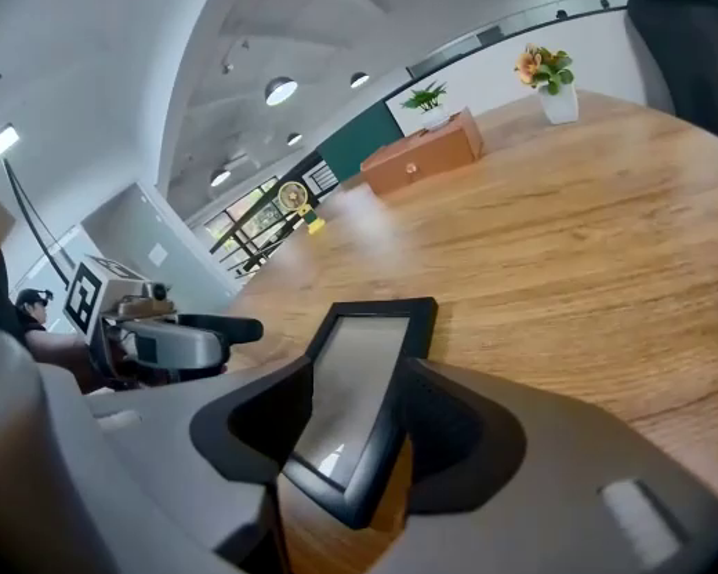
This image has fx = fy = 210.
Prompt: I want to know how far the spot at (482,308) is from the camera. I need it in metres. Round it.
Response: The spot at (482,308) sits about 0.14 m away.

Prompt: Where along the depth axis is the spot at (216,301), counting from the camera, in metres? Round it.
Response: Close to 2.59 m.

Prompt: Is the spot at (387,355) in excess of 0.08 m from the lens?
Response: yes

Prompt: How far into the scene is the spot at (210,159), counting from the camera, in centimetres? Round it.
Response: That's 375 cm.

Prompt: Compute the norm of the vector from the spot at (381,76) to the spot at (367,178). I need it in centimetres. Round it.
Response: About 651 cm apart.

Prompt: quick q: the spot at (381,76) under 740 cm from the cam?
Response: yes

